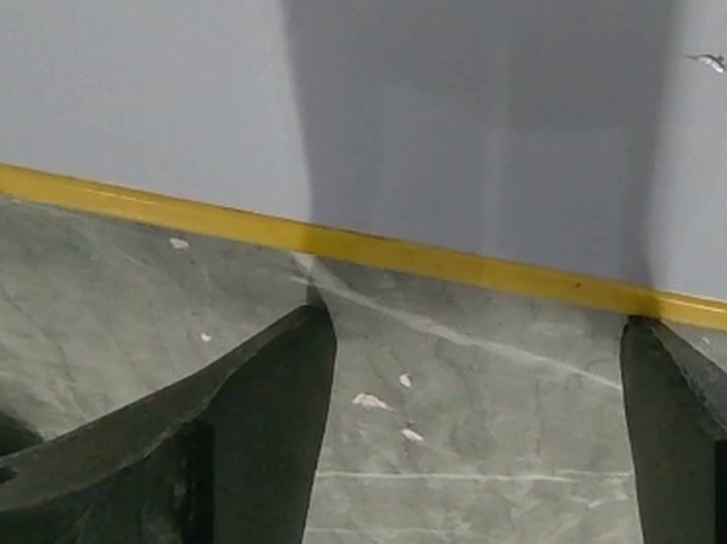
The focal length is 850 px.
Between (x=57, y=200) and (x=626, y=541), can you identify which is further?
(x=626, y=541)

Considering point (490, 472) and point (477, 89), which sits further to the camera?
point (490, 472)

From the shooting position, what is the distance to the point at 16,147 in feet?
0.450

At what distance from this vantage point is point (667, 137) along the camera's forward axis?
11.7cm

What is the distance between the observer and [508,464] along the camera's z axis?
0.588 ft

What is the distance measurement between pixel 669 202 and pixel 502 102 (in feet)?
0.103

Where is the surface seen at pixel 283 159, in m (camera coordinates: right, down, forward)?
(-0.012, -0.017, 0.131)

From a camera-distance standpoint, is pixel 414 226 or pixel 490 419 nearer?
pixel 414 226

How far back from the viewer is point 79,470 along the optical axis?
0.084 meters

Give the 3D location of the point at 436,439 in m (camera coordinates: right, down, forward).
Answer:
(0.015, 0.034, 0.176)

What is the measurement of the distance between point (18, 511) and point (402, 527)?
14.5 cm

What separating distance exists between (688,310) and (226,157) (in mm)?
78

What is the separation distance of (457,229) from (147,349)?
6.6cm

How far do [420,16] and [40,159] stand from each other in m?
0.065

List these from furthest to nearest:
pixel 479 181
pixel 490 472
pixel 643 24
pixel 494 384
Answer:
pixel 490 472 > pixel 494 384 > pixel 479 181 > pixel 643 24

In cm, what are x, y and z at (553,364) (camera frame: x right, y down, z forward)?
(3.5, 1.7, 15.5)

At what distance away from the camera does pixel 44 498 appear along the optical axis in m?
0.074

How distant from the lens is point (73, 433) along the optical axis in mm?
97

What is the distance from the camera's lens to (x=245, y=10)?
11.4cm

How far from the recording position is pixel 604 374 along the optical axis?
155 mm

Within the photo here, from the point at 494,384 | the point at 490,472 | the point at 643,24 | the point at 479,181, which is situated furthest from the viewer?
the point at 490,472

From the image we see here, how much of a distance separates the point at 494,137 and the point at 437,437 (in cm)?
7.5

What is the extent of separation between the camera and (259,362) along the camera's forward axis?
116 mm
